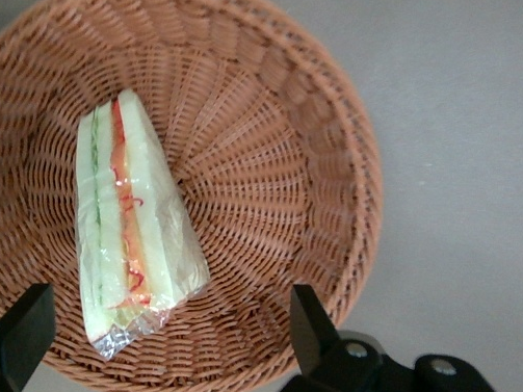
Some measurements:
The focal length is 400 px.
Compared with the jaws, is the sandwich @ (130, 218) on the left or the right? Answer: left
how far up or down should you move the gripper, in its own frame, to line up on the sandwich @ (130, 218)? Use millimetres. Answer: 14 up
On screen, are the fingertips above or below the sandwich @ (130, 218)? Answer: Below
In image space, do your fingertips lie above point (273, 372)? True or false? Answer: True
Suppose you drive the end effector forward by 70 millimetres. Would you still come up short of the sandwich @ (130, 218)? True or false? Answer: False
